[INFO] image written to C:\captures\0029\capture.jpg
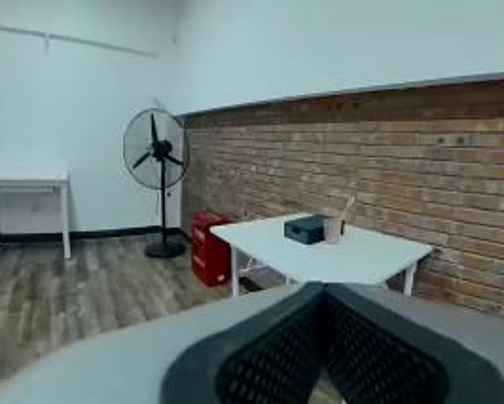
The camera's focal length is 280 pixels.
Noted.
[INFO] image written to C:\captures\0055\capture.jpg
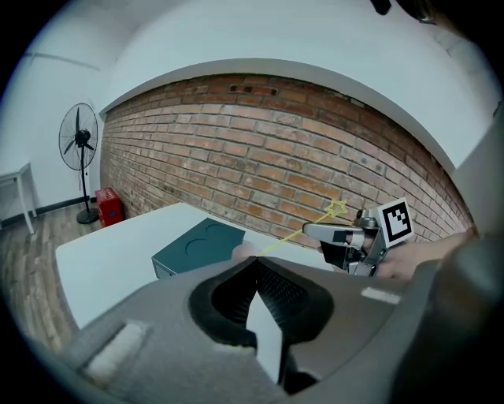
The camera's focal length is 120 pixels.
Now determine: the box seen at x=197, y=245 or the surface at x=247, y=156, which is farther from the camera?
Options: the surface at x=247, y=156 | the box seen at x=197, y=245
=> the surface at x=247, y=156
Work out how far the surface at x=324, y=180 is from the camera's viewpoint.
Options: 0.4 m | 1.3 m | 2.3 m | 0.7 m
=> 0.4 m
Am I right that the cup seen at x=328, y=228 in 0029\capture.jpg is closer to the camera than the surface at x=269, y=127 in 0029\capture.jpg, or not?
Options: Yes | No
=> Yes
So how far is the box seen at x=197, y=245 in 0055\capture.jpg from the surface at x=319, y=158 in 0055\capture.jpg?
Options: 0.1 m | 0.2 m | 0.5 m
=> 0.5 m
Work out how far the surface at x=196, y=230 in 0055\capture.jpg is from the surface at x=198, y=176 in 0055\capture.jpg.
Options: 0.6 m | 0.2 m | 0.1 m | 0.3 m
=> 0.3 m
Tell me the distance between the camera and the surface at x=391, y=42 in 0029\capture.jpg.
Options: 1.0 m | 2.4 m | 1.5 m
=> 1.0 m
